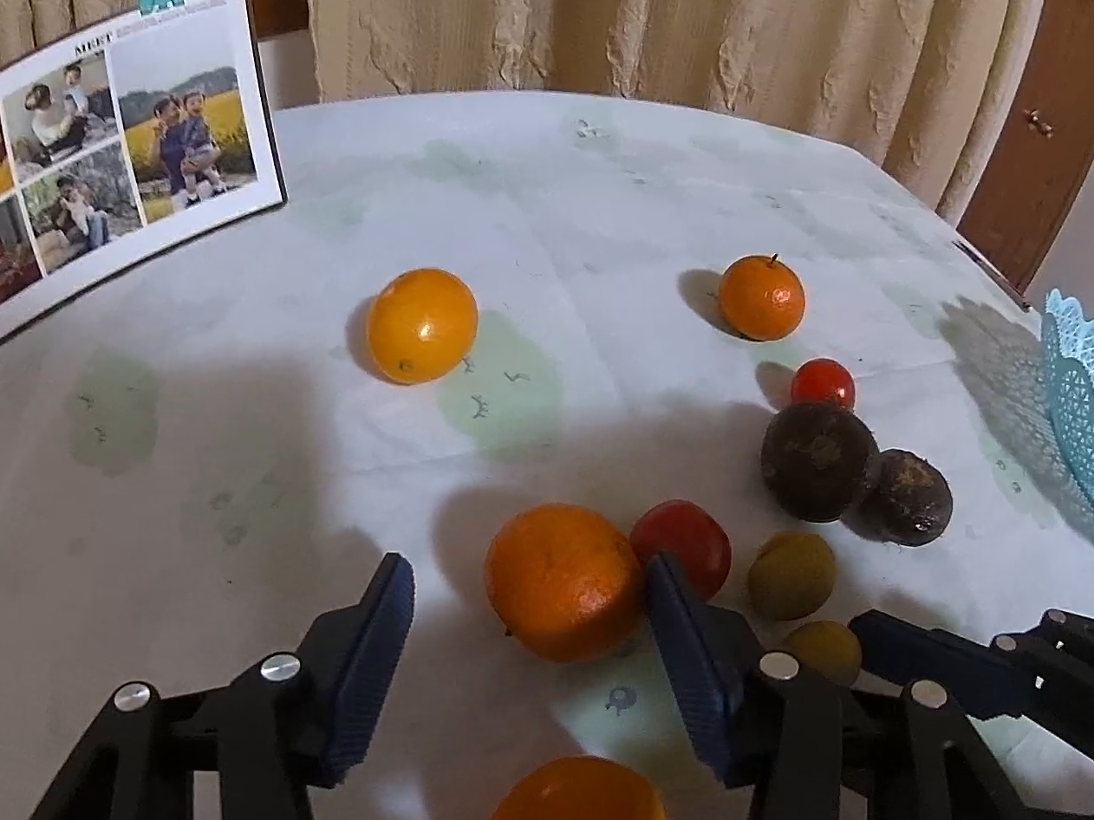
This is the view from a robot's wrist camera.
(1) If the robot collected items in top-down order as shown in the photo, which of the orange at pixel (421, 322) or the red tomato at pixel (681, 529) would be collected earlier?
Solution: the orange
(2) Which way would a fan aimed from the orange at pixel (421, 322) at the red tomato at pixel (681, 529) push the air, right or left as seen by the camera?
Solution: right
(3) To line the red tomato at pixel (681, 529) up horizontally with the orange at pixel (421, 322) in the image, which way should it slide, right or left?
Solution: left
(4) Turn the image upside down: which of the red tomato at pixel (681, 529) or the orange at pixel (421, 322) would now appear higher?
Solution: the red tomato
